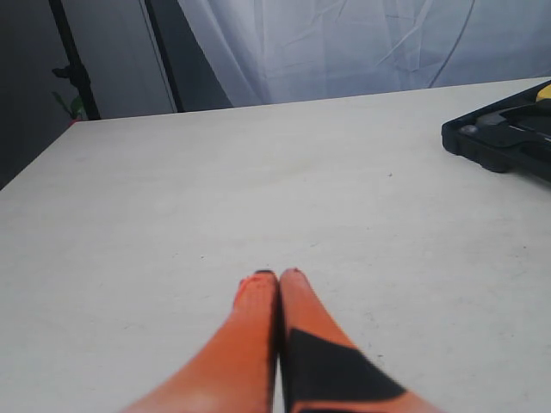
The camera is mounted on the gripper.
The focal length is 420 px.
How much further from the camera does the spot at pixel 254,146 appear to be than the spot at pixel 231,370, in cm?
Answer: 51.7
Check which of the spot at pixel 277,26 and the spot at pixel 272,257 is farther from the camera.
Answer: spot at pixel 277,26
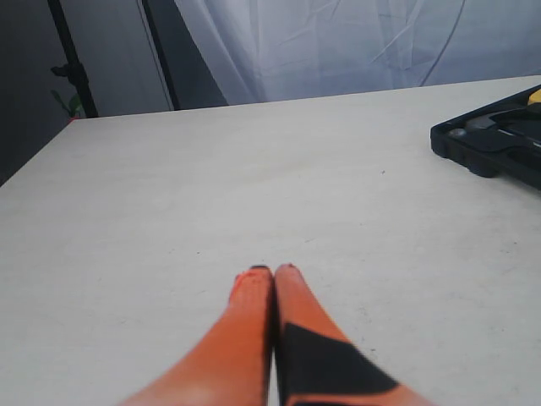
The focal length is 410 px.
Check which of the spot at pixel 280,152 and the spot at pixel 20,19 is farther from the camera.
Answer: spot at pixel 20,19
